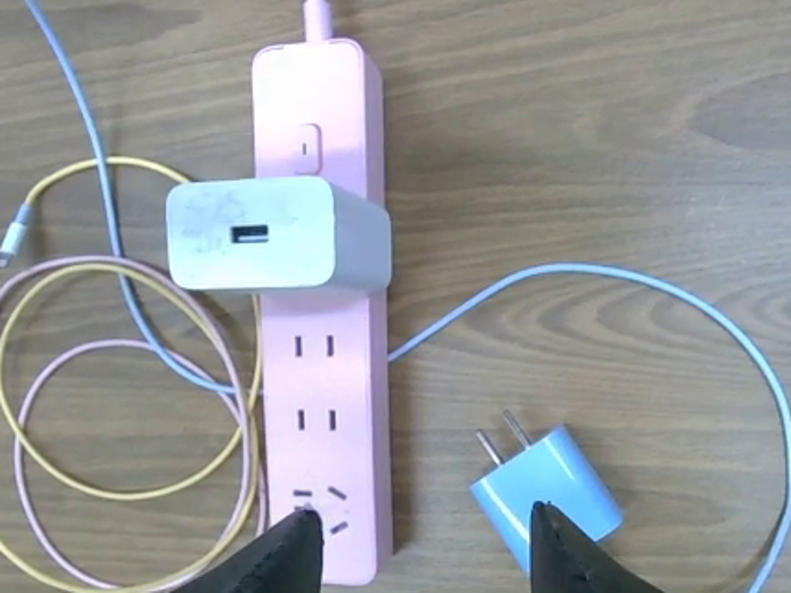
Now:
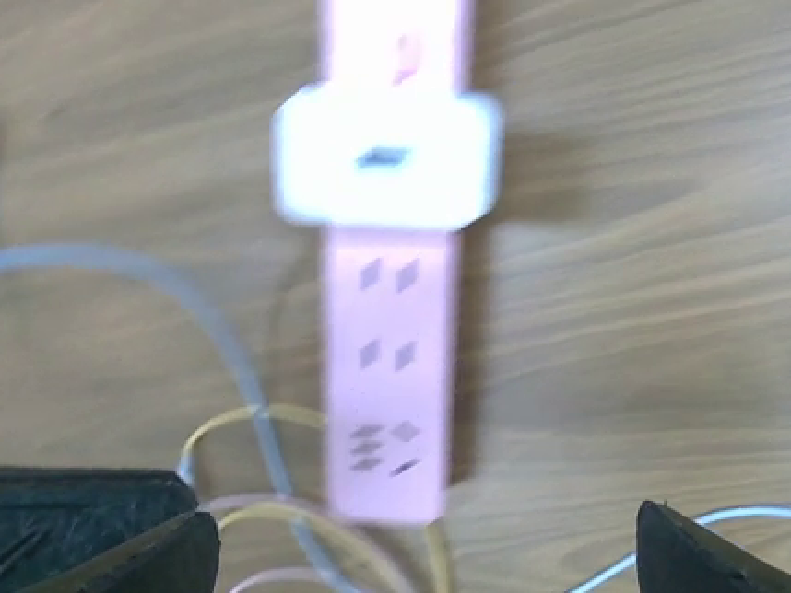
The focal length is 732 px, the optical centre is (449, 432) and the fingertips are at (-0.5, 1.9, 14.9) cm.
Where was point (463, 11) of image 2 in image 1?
out of view
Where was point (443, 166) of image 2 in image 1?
out of view
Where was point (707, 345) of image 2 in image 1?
[528, 101]
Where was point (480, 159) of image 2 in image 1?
out of view
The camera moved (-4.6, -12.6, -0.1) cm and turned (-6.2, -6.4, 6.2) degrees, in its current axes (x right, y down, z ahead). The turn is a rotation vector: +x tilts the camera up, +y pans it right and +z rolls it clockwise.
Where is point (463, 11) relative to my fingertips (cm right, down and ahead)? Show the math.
In image 1: out of view, so can't triangulate
Depth ≈ 23.0 cm
Right of the camera ≈ 0.4 cm
Down from the camera ≈ -13.4 cm
From the fingertips = (right, down, depth) − fingertips = (0.4, -13.4, 23.0) − (-0.5, 1.9, 14.9) = (0.9, -15.3, 8.1) cm
Between the fingers? no
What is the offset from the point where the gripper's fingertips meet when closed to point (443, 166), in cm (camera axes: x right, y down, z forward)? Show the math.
In image 1: out of view, so can't triangulate
Depth ≈ 18.7 cm
Right of the camera = (x − centre x) × depth ÷ focal length = (443 − 449) × 18.7 ÷ 732 = -0.2 cm
Down from the camera = (y − centre y) × depth ÷ focal length = (166 − 432) × 18.7 ÷ 732 = -6.8 cm
From the fingertips = (right, down, depth) − fingertips = (-0.2, -6.8, 18.7) − (-0.5, 1.9, 14.9) = (0.3, -8.7, 3.8) cm
Between the fingers? no
